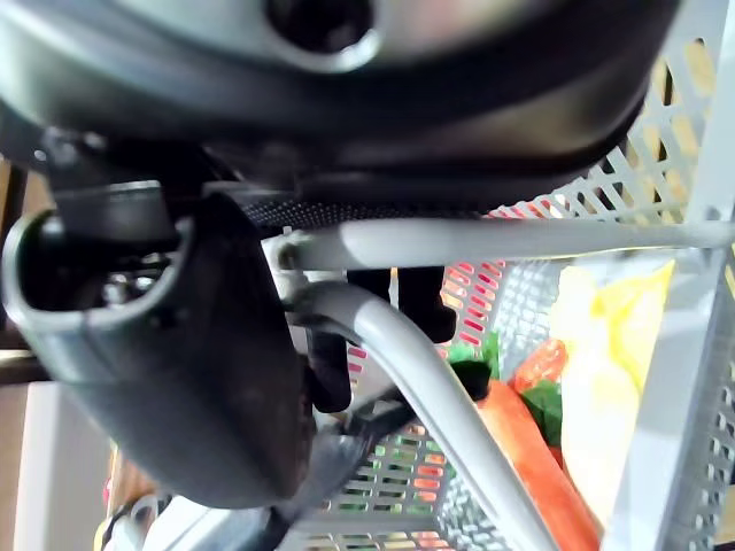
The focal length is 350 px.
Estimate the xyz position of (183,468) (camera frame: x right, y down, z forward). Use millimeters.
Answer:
(-33, 33, 60)

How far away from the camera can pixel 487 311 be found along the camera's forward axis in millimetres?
386

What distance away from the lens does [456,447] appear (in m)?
0.078

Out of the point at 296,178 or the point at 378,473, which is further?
the point at 378,473

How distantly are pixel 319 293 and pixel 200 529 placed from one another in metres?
0.184

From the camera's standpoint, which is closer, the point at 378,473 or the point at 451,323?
the point at 451,323

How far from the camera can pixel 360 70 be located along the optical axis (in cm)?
3.9

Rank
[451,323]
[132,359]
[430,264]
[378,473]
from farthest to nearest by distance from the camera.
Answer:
1. [378,473]
2. [451,323]
3. [430,264]
4. [132,359]

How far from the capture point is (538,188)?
0.062 metres

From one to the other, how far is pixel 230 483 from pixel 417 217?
63mm

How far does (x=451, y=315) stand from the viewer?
130mm

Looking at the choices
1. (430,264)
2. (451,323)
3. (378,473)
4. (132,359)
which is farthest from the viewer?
(378,473)

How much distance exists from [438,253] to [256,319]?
1.43 inches

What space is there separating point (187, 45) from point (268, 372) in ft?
0.160

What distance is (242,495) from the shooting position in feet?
0.229

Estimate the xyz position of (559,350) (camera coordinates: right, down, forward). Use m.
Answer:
(0.159, 0.061, 0.299)

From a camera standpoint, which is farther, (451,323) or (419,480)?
(419,480)

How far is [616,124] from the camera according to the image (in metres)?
0.055

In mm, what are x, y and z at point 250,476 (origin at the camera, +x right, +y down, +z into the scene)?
(-24, 38, 67)

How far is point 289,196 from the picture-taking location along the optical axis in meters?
0.057

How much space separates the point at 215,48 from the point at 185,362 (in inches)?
1.52

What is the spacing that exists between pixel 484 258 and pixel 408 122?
41 millimetres

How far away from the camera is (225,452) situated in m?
0.061
